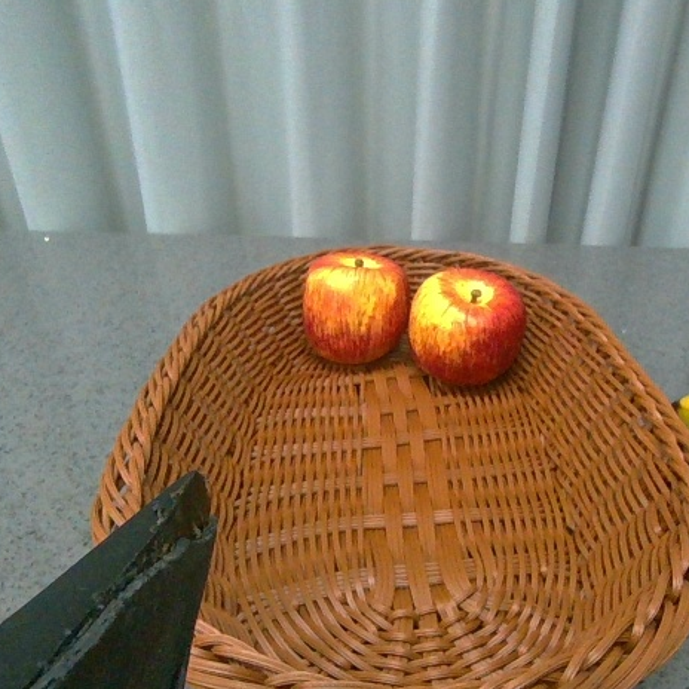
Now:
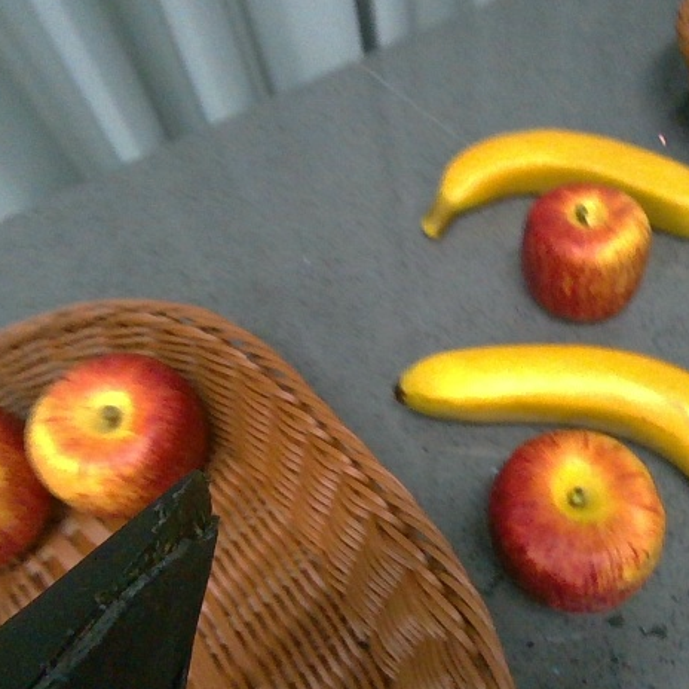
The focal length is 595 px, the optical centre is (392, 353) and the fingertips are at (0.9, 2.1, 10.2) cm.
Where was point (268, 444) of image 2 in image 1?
[558, 377]
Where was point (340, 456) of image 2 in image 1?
[628, 379]
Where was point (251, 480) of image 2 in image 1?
[527, 407]
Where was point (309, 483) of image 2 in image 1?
[585, 400]
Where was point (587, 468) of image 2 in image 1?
out of view
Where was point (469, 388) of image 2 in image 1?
out of view
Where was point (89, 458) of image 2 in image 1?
[456, 304]
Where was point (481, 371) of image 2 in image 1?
out of view
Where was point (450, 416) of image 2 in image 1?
out of view
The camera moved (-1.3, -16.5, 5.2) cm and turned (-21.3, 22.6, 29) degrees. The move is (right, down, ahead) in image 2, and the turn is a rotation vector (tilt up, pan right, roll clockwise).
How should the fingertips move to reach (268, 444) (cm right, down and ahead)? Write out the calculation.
In image 1: (558, 377)
Lens distortion: small
Without the rotation = (558, 377) rotated by (21.3, -22.6, -29) degrees = (261, 129)
Disparity in y = 129 - 444 = -315 px
Pixels from centre = 129 - 353 = -224 px
Depth = (focal length * move down - pixels from centre * move ahead) / disparity = (595 * (-16.5) - (-224) * 5.2) / (-315) = (-9817.5 - (-1164.8)) / (-315) = -8652.7 / (-315) = 27.5 cm
Right of the camera = (x - centre x) * depth / focal length = (268 - 392) * 27.5 / 595 = -5.7 cm
Down from the camera = (y - centre y) * depth / focal length = (444 - 353) * 27.5 / 595 = 4.2 cm
From the fingertips = (right, down, depth) - fingertips = (-5.7, 4.2, 27.5) - (0.9, 2.1, 10.2) = (-6.6, 2.1, 17.3) cm
Between the fingers? no
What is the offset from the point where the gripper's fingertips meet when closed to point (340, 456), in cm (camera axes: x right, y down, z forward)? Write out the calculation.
In image 1: (628, 379)
Lens distortion: small
Without the rotation = (628, 379) rotated by (21.3, -22.6, -29) degrees = (324, 100)
Disparity in y = 100 - 456 = -356 px
Pixels from centre = 100 - 353 = -253 px
Depth = (focal length * move down - pixels from centre * move ahead) / disparity = (595 * (-16.5) - (-253) * 5.2) / (-356) = (-9817.5 - (-1315.6)) / (-356) = -8501.9 / (-356) = 23.9 cm
Right of the camera = (x - centre x) * depth / focal length = (340 - 392) * 23.9 / 595 = -2.1 cm
Down from the camera = (y - centre y) * depth / focal length = (456 - 353) * 23.9 / 595 = 4.1 cm
From the fingertips = (right, down, depth) - fingertips = (-2.1, 4.1, 23.9) - (0.9, 2.1, 10.2) = (-3.0, 2.0, 13.7) cm
Between the fingers? no
